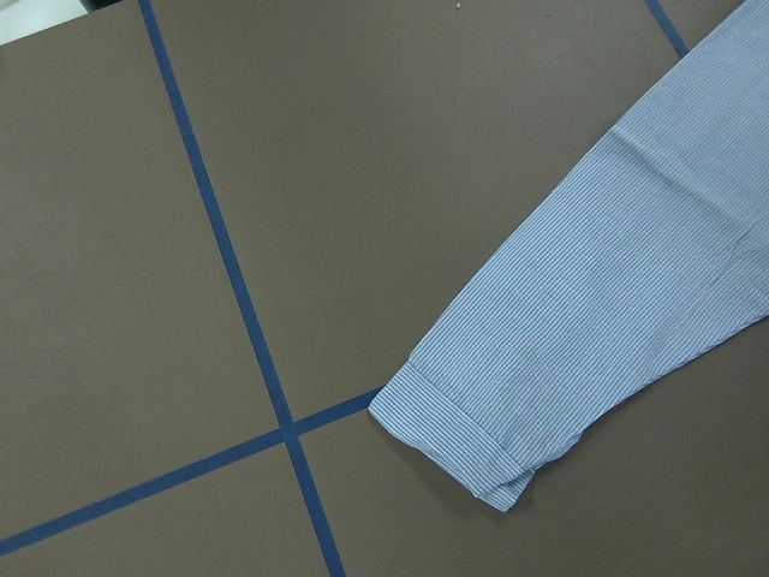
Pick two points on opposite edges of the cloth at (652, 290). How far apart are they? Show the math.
Physical size: about 15.7 cm
Opposite edges: (553, 191), (710, 347)
Size in the image = sqrt((710 - 553)^2 + (347 - 191)^2) = 221 px
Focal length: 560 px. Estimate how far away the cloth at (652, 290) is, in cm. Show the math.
Depth = focal length * physical size / size in the image = 560 * 15.7 / 221 = 39.8 cm
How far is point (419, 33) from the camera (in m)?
0.468
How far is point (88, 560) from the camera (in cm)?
37.2
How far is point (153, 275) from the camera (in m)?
0.422
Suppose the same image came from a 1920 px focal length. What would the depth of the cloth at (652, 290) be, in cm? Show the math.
Depth = focal length * physical size / size in the image = 1920 * 15.7 / 221 = 136.4 cm
